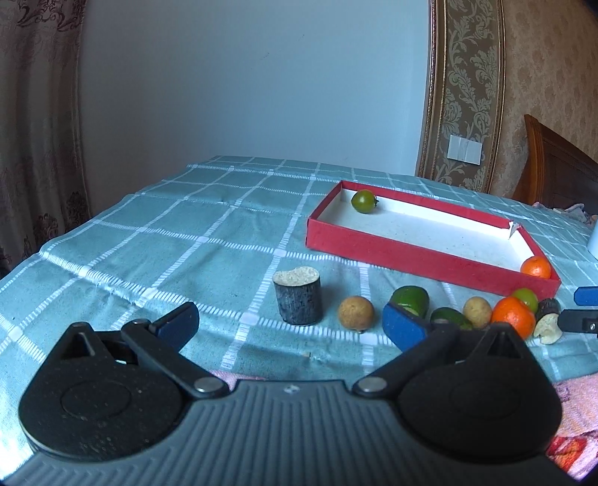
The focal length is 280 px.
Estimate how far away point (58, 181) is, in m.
0.715
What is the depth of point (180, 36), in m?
0.696
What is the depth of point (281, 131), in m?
0.877
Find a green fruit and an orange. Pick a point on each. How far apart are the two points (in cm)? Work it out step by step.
Green fruit: pixel (364, 201), depth ≈ 40.1 cm
Orange: pixel (509, 309), depth ≈ 17.0 cm
Offset in the image plane ≈ 13.2 cm
Depth offset = 40.1 - 17.0 = 23.1 cm
Straight-line distance = sqrt(offset in the image plane^2 + depth offset^2) = sqrt(13.2^2 + 23.1^2) = 26.6 cm
